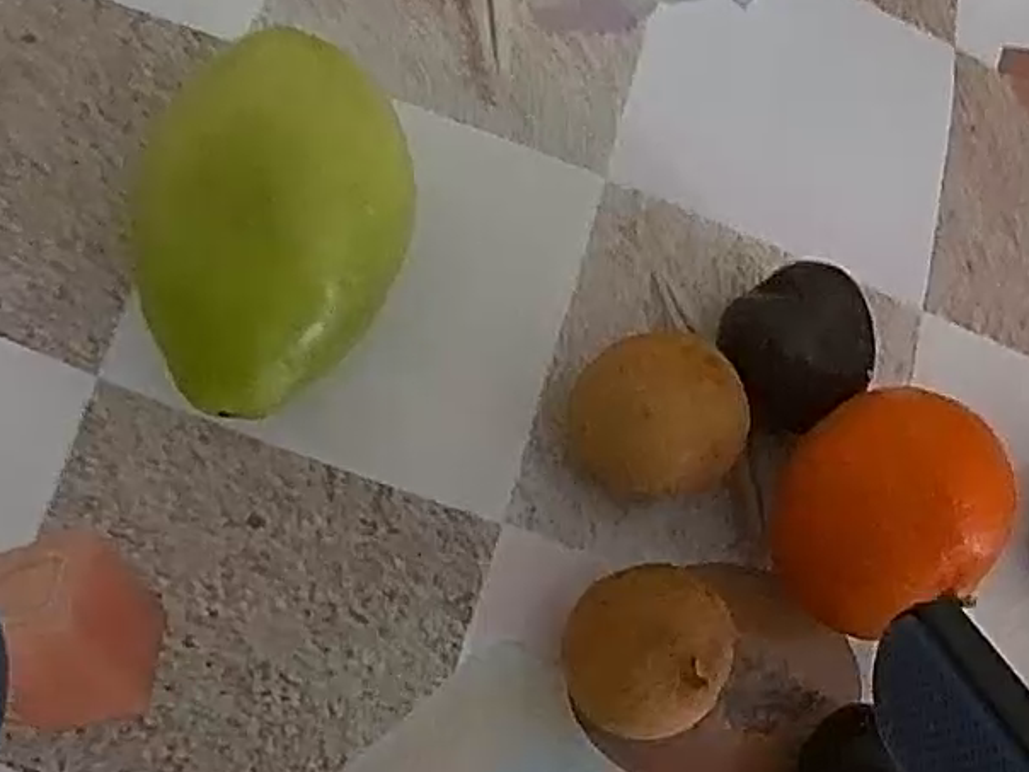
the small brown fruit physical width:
1.1 inches
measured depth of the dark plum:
6.1 inches
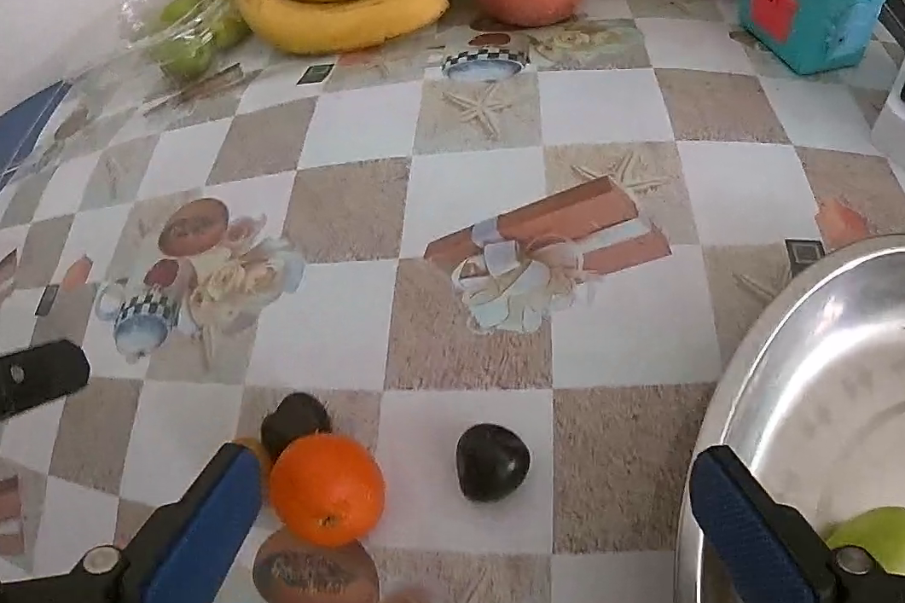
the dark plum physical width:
1.0 inches
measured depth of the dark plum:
6.4 inches
